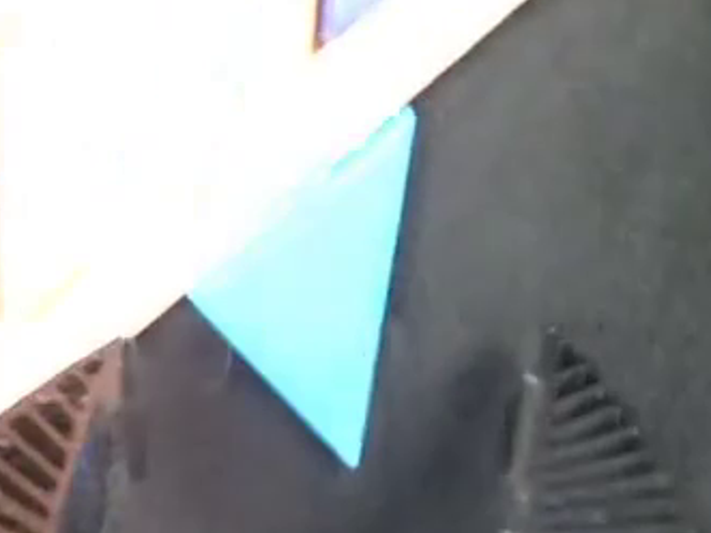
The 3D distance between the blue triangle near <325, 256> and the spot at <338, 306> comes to 7 millimetres.
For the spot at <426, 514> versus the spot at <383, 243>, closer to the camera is the spot at <383, 243>.
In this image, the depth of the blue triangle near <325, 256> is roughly 127 millimetres.
